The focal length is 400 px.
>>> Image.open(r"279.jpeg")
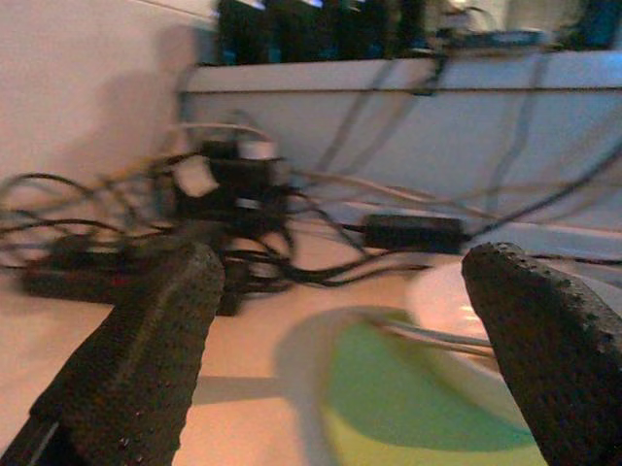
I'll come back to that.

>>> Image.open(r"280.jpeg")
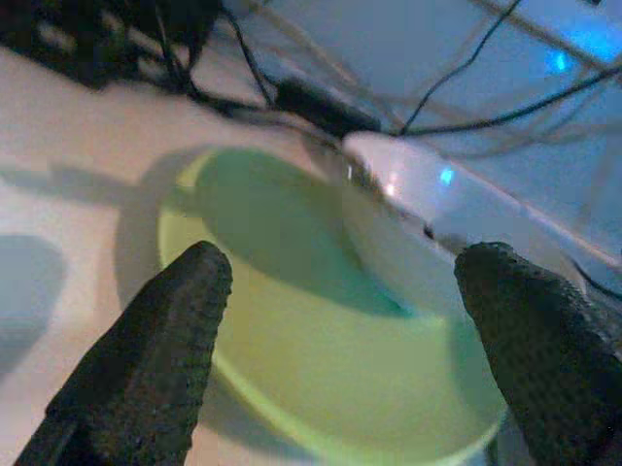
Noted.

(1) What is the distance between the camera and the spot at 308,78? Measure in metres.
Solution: 0.501
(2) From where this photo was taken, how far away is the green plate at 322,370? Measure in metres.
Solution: 0.173
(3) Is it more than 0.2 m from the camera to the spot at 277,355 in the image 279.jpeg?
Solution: yes
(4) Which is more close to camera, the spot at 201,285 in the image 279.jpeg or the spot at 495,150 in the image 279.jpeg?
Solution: spot at 201,285 in the image 279.jpeg
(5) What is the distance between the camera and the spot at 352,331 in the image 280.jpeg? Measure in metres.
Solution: 0.205
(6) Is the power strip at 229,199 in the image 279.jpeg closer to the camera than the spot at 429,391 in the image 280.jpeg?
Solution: no
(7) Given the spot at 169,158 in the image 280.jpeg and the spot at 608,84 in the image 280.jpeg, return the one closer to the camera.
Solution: spot at 169,158 in the image 280.jpeg
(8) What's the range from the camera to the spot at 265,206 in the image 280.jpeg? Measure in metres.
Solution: 0.253
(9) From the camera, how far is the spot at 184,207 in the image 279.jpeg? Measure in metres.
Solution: 0.542
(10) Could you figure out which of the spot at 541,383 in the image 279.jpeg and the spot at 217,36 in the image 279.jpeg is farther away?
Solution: spot at 217,36 in the image 279.jpeg
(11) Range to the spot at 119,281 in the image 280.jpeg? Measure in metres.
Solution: 0.172
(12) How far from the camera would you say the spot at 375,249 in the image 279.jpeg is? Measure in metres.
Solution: 0.512
